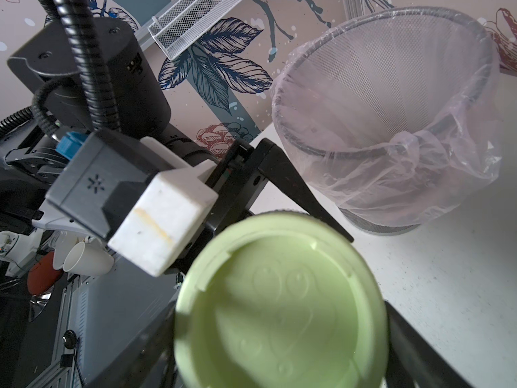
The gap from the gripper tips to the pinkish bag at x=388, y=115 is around 42.7cm.
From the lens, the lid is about 9.5cm away.
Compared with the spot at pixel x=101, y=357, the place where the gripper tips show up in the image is higher.
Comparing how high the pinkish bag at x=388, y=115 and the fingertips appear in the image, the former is higher.
